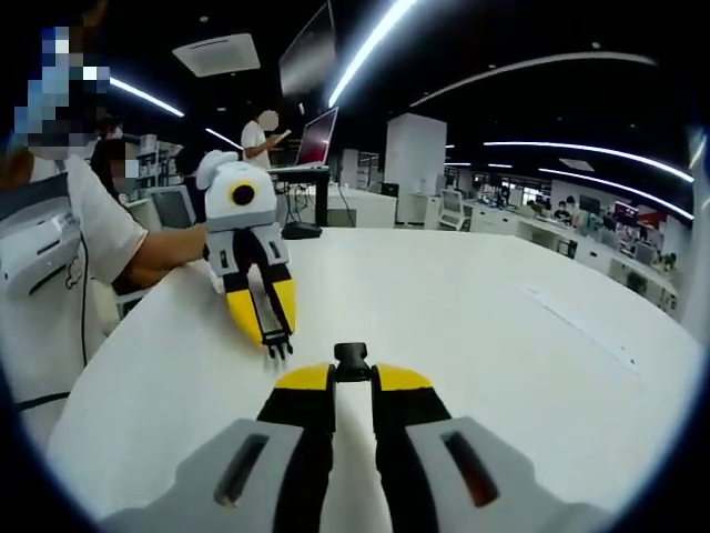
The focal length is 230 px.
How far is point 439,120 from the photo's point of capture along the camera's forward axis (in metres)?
4.188

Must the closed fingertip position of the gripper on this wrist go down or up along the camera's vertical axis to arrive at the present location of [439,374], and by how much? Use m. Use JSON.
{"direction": "down", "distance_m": 0.032}

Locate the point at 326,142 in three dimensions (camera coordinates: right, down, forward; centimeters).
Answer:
(-10.2, -45.8, 78.2)

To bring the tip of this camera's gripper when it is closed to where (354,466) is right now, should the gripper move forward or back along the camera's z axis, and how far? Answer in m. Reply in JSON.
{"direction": "back", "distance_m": 0.034}

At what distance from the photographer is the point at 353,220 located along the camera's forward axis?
2.169 m

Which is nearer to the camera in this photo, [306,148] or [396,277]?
[396,277]

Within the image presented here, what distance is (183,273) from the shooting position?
30.6 cm

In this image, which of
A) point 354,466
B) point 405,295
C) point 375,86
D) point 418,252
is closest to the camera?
point 354,466

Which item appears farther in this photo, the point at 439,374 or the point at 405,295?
the point at 405,295

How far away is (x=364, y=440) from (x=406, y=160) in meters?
4.997

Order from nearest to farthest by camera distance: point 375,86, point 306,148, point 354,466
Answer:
point 354,466
point 306,148
point 375,86

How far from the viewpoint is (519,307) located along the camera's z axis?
0.269 meters

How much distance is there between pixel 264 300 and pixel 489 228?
3.028 m

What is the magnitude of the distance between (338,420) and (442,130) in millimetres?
5508

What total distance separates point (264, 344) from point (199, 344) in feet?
0.229

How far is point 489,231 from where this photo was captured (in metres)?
2.624

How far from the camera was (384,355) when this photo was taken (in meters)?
0.189

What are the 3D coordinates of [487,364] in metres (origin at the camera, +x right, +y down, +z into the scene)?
(0.119, 0.089, 0.171)

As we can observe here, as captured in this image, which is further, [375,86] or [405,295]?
[375,86]

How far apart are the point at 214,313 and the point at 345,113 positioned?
5.748 metres

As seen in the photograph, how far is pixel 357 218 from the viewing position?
2.154 m

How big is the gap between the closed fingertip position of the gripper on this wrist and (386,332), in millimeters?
95

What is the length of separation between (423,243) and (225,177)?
0.472 m

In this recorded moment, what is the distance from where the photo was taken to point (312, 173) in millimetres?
869

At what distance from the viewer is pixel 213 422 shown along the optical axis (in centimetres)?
10.7

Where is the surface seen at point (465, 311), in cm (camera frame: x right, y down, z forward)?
(13.7, 5.6, 26.1)

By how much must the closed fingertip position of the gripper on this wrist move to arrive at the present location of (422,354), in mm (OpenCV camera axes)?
(48, 23, 61)
